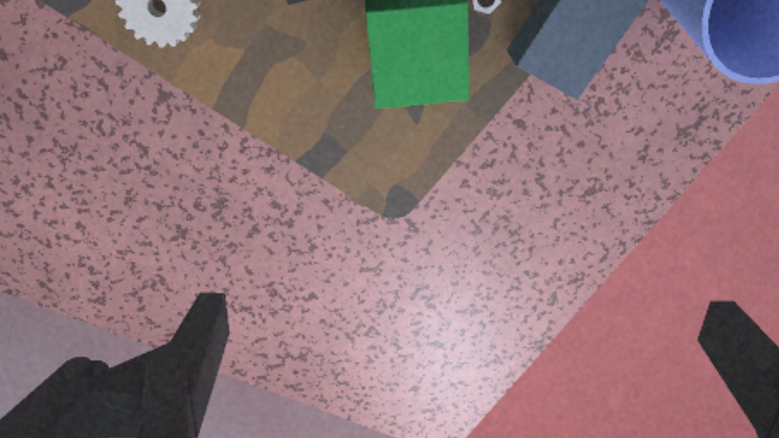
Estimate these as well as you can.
How much should the end effector move right or left, up or down, and forward or back to get to the nut?
1. 0.046 m to the left, then 0.004 m up, then 0.301 m forward
2. 0.046 m to the right, then 0.004 m up, then 0.301 m forward

2

what's the side-to-side gap from the fingers to the block at (574,25)
1. 0.092 m to the left
2. 0.092 m to the right

2

Is the spot at (550,266) on the left or right of the gripper as seen in the photo?
1. left
2. right

2

Q: how far are the fingertips from the block at (417,43)?
1. 0.162 m
2. 0.613 m
3. 0.393 m
4. 0.252 m

4

From the fingertips, how far forward (along the gripper axis) is the block at (574,25)?
1. 0.275 m
2. 0.128 m
3. 1.272 m
4. 0.592 m

1

